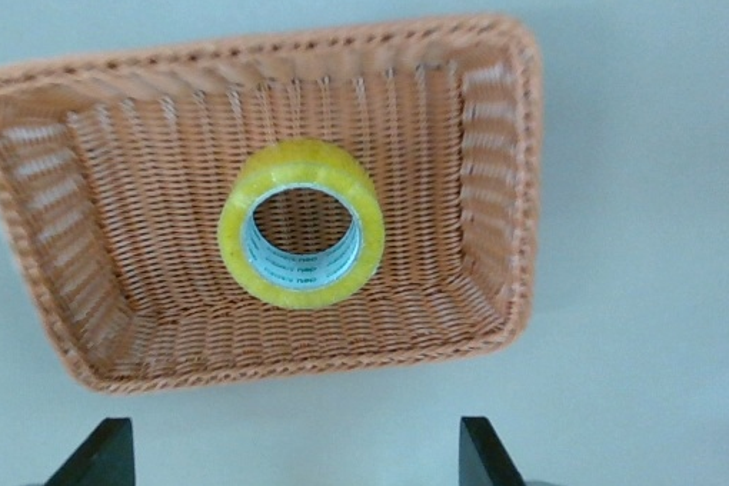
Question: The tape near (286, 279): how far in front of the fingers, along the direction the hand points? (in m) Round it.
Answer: 0.23

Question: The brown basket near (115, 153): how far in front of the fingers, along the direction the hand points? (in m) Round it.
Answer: 0.24

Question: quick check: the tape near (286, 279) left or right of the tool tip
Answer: left

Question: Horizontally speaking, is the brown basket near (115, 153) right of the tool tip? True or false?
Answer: false

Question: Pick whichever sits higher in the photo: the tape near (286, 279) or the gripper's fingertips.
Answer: the tape near (286, 279)

